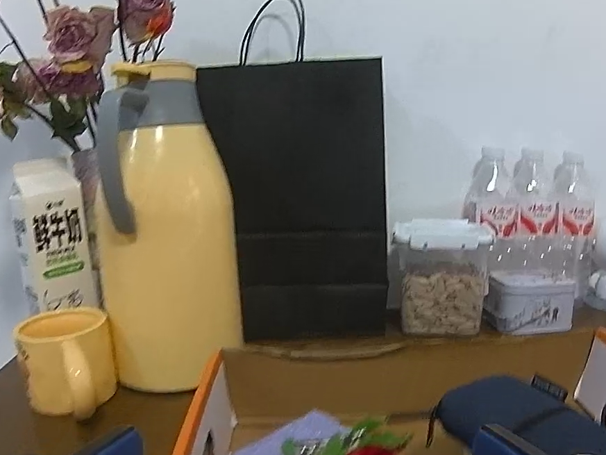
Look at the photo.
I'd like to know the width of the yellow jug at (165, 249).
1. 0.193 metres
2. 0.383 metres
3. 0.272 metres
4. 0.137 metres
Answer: 4. 0.137 metres
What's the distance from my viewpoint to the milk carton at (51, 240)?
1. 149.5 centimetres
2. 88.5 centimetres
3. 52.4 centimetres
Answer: 3. 52.4 centimetres
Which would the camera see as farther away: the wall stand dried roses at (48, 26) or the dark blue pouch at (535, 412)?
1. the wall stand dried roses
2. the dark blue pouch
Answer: 1. the wall stand dried roses
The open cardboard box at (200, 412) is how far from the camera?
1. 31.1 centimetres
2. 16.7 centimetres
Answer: 1. 31.1 centimetres
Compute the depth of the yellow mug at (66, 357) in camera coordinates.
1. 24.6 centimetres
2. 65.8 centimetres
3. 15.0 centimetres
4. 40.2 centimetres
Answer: 4. 40.2 centimetres
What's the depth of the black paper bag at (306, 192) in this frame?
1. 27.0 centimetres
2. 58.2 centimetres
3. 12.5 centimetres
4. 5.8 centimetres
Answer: 2. 58.2 centimetres
